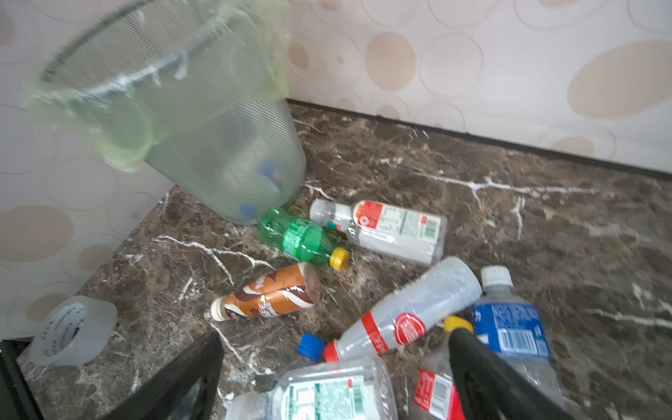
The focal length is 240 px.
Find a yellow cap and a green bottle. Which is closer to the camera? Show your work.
Yellow cap: at (451, 320), depth ≈ 27.3 cm
Green bottle: at (292, 233), depth ≈ 35.2 cm
Compare the depths: 27.3 < 35.2
Closer: yellow cap
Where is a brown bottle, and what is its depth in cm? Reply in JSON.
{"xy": [283, 292], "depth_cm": 30.9}
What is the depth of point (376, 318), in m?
0.29
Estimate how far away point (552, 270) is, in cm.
31.1
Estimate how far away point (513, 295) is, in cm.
26.3
